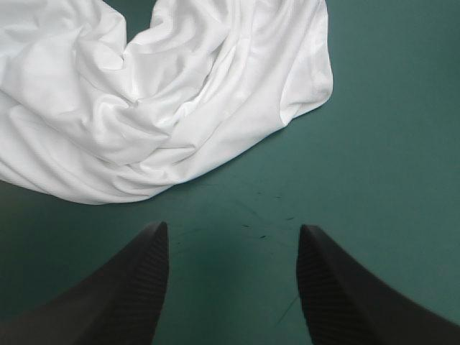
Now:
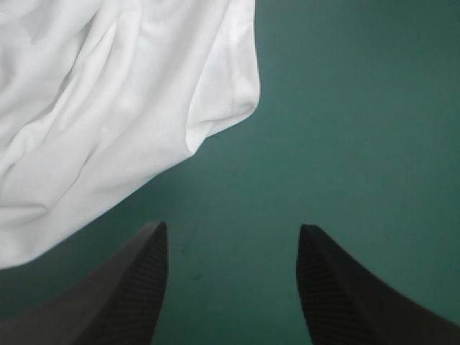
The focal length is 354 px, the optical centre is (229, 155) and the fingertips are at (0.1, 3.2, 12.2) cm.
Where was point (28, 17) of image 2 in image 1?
[189, 41]
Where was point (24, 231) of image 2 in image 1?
[181, 164]
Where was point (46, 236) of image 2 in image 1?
[194, 168]
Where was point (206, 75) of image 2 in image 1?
[292, 75]
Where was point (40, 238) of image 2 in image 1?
[191, 168]
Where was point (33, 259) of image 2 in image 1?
[186, 180]
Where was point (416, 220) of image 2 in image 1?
out of view
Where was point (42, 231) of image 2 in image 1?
[191, 164]
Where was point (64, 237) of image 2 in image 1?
[204, 171]
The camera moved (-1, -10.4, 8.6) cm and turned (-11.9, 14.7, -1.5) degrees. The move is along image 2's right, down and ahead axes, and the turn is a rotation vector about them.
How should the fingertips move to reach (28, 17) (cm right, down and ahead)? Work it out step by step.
In image 1: (189, 41)
Lens distortion: small
Corrected for the turn = (189, 41) rotated by (11.9, -14.7, 1.5) degrees = (87, -62)
Disparity in y = -62 - 17 = -79 px
Pixels from centre = -62 - 155 = -217 px
Depth = (focal length * move down - pixels from centre * move ahead) / disparity = (354 * (-10.4) - (-217) * 8.6) / (-79) = (-3681.6 - (-1866.2)) / (-79) = -1815.4 / (-79) = 23.0 cm
Right of the camera ≈ -12.9 cm
Down from the camera ≈ -8.9 cm
Offset = (right, down, depth) - fingertips = (-12.9, -8.9, 23.0) - (0.1, 3.2, 12.2) = (-13.0, -12.1, 10.8) cm
Between the fingers? no
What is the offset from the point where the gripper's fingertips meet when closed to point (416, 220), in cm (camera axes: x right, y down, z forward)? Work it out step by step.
In image 1: out of view, so can't triangulate
Estimated depth ≈ 32.6 cm
Right of the camera ≈ 17.0 cm
Down from the camera ≈ 5.9 cm
Offset = (right, down, depth) - fingertips = (17.0, 5.9, 32.6) - (0.1, 3.2, 12.2) = (16.9, 2.7, 20.4) cm
Between the fingers? no
